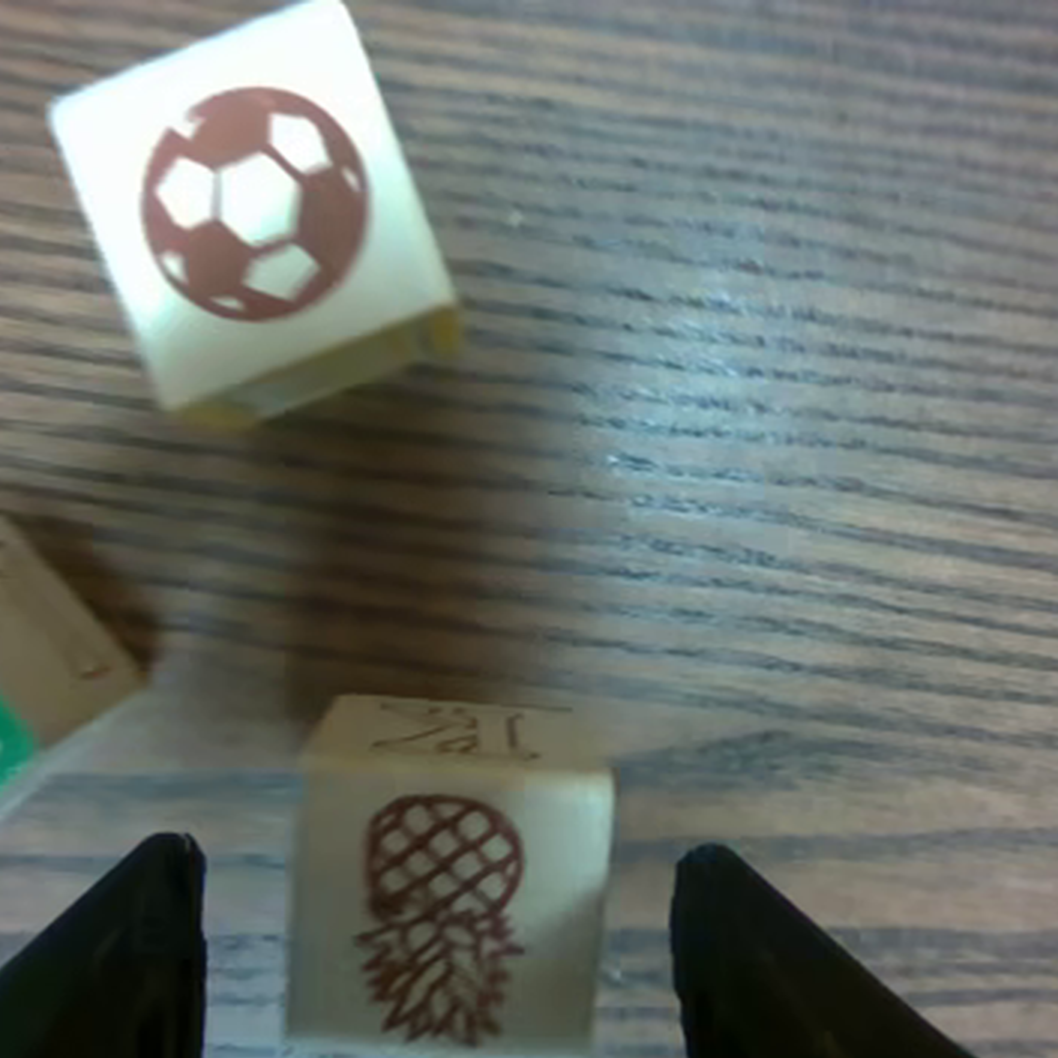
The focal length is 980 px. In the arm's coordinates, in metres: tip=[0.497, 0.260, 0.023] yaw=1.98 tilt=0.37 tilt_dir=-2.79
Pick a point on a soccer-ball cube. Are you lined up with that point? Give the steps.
Soccer-ball cube: pixel (253, 181)
Going straight down, the gripper lands at: (465, 892)
Offset right in the image ~ -0.020 m
Offset up in the image ~ 0.067 m
Image right, in the arm's axes = (cos(yaw), sin(yaw)) = (cos(1.98), sin(1.98)) = (-0.398, 0.917)
Image up, in the arm's axes = (-sin(yaw), cos(yaw)) = (-0.917, -0.398)
Move = offset right * image right + offset up * image up = -0.020 * (-0.398, 0.917) + 0.067 * (-0.917, -0.398) = (-0.053, -0.045) m
New position = tip + move = (0.497, 0.260) + (-0.053, -0.045) = (0.444, 0.215) m
Distance to move = sqrt((-0.053)**2 + (-0.045)**2) = 0.070 m
Lined up (within 0.02 m)? 0.070 >= 0.02, so no
